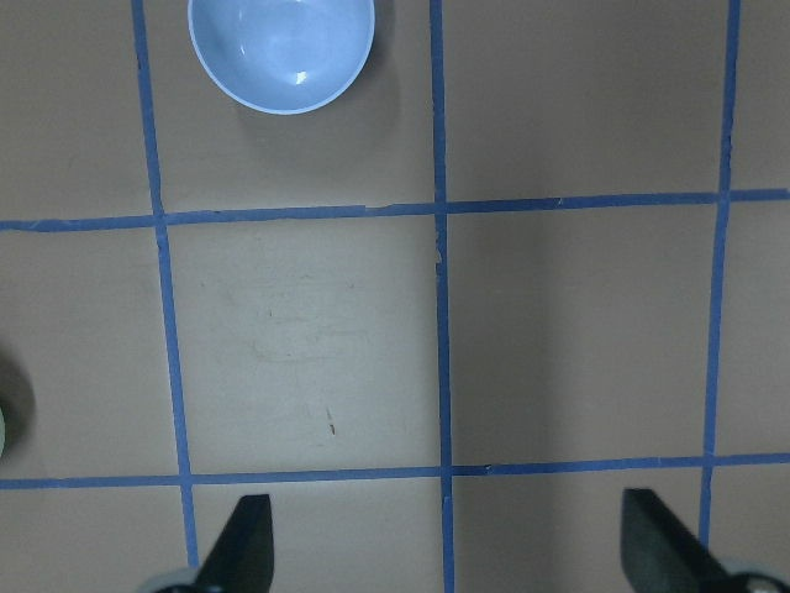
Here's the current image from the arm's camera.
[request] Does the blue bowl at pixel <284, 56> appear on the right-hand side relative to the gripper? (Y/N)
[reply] N.
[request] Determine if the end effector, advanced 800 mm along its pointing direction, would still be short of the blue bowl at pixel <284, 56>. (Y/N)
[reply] N.
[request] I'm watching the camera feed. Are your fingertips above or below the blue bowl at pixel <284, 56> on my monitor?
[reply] Below.
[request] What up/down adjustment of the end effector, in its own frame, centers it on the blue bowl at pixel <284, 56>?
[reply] Up: 217 mm.
